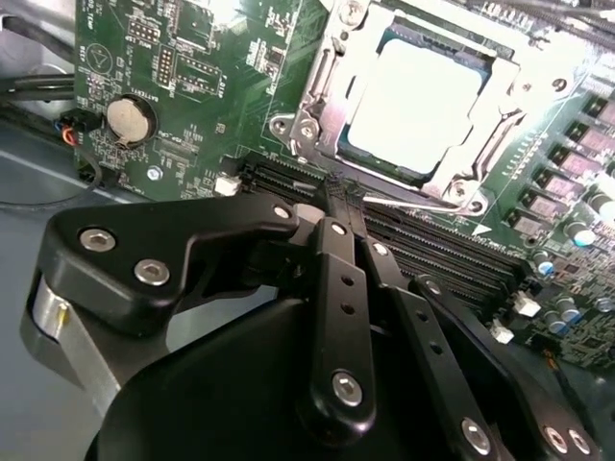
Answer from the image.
Q1. What's the z-distance of the point at [67, 354] from the camera (centimetres)? Use a full sentence.
A1. The camera is separated from the point at [67, 354] by 7.1 centimetres.

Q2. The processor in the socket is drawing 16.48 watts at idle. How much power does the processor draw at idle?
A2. The processor draws 16.48 watts at idle.

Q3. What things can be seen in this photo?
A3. motherboard, processor in its socket, memory slots, coin battery, cables, black gripper

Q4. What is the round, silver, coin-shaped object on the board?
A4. a coin cell battery

Q5. Which of these two is further from the camera: the point near [331, 84], the point at [320, 299]? Use a full sentence.
A5. Ranking the point near [331, 84] and the point at [320, 299] by depth, the farther comes out as the point near [331, 84].

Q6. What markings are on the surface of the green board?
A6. It has white printed lettering, outlines and symbols, including a triangle inside a circle.

Q7. Judging from the image, how far is the point at [51, 159] from the point near [331, 84] (centimetres)? Use a full sentence.
A7. In the real scene, the point at [51, 159] and the point near [331, 84] are separated by 15.3 centimetres, point to point.

